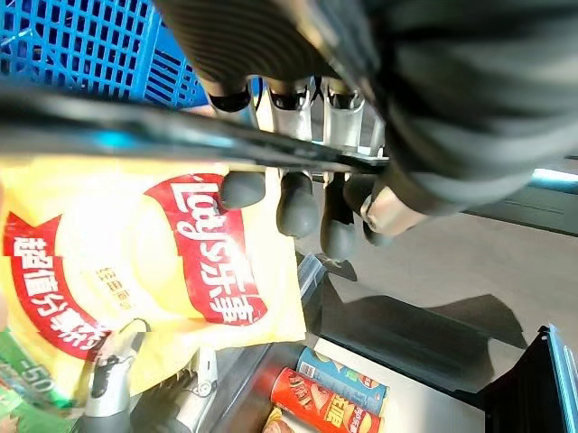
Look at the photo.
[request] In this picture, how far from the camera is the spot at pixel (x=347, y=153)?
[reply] 9.2 cm
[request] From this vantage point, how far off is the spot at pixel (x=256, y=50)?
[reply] 6.8 cm
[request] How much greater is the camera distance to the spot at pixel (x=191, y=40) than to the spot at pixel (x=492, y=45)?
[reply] 2.6 cm
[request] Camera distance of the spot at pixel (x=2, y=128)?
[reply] 3.2 cm
